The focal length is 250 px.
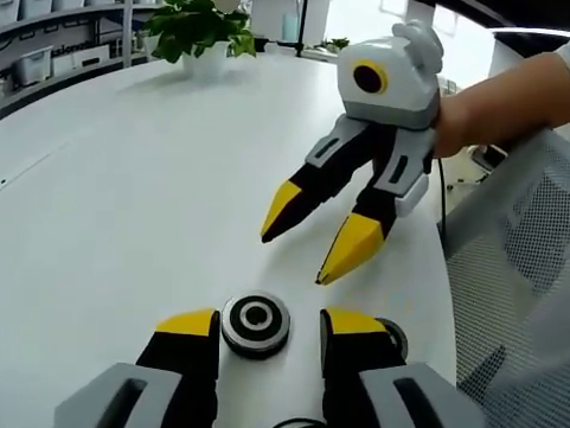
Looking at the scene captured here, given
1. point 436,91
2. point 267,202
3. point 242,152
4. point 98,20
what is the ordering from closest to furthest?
point 436,91 < point 267,202 < point 242,152 < point 98,20

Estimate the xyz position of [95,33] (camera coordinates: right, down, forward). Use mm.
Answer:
(-2011, -1854, 1532)

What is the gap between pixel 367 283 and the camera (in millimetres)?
196

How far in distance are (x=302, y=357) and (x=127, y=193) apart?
23.3 cm

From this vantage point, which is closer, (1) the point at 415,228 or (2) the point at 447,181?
(1) the point at 415,228

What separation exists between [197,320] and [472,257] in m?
0.280

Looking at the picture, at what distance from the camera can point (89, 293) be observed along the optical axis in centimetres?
14.2

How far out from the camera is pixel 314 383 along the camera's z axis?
0.427 ft

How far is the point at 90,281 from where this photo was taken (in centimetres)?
15.0

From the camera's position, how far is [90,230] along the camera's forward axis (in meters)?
0.186

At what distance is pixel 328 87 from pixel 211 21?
18.03 inches

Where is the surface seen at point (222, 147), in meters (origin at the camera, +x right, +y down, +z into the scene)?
(-0.089, -0.093, 0.337)

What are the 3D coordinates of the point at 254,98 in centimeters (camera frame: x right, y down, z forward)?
(-7.3, -27.2, 54.9)

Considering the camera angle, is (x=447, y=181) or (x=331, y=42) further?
(x=331, y=42)

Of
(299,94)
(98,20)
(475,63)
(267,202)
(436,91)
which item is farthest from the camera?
(475,63)

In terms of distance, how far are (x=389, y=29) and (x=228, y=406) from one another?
18.975ft

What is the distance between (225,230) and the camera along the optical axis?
219mm

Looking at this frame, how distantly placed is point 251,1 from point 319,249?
5.199 meters

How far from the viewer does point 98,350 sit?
4.48 inches

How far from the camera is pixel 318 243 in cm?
22.4

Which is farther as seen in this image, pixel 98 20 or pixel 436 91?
pixel 98 20

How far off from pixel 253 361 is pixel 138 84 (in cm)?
80.1

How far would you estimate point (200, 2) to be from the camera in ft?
1.661
